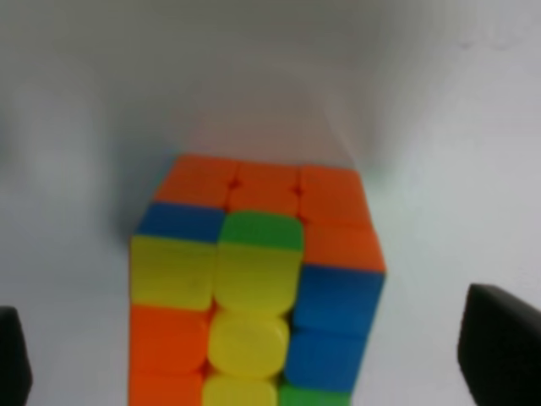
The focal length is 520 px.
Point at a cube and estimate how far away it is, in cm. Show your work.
Location: (248, 344)
Edge pixels: (209, 341), (287, 350)
Apparent size = sqrt((287 - 209)^2 + (350 - 341)^2) = 79 px
Real size ≈ 2.0 cm
Depth = focal length * real size / apparent size = 520 * 2.0 / 79 = 13.2 cm
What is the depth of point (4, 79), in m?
0.162
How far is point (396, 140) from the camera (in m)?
0.167
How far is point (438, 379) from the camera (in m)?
0.210
